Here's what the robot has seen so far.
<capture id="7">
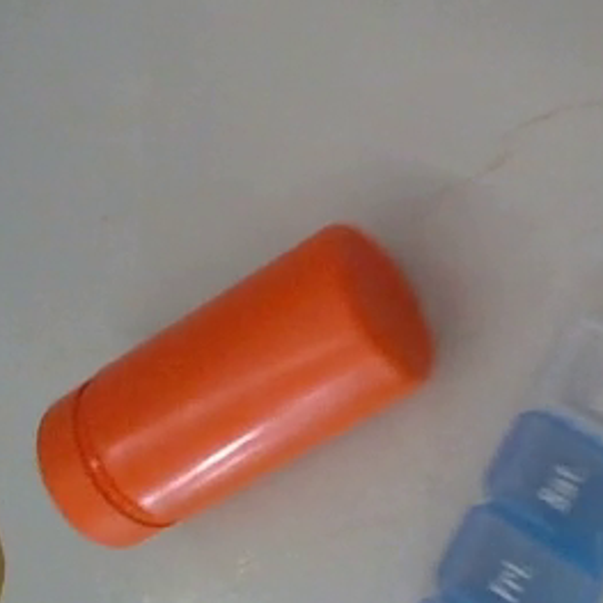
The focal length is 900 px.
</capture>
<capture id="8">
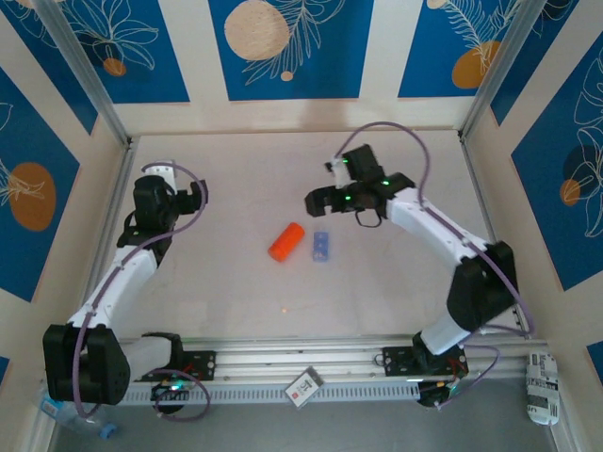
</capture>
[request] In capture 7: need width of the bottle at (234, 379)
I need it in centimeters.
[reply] 5 centimetres
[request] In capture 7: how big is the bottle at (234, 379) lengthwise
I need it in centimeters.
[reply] 12 centimetres
